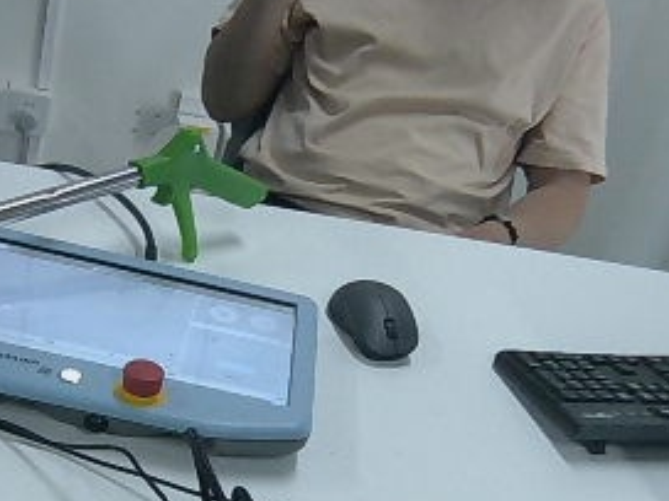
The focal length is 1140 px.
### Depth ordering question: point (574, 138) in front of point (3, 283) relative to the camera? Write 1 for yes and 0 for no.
0

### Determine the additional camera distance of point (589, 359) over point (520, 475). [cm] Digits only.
17

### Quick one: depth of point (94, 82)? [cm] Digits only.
239

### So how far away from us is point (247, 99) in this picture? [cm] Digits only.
171

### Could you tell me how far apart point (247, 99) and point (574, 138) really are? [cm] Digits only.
48

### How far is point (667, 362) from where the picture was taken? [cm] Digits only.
110

